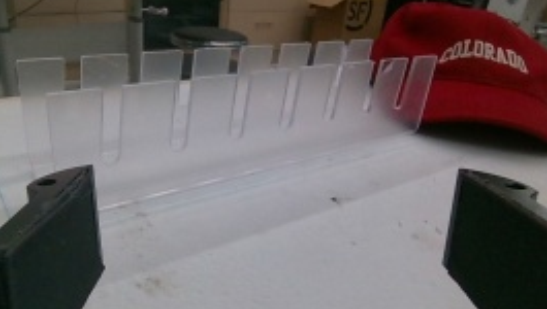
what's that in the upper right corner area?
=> It's a red cap with COLORADO written on it in white.
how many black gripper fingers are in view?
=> Two gripper fingers.
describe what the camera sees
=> A clear slotted plastic rack stands on a white surface with a red Colorado cap behind it, and two black gripper fingers show at the sides.
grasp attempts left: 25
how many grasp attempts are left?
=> There are 25 grasp attempts left.
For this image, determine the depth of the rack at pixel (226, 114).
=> 256mm
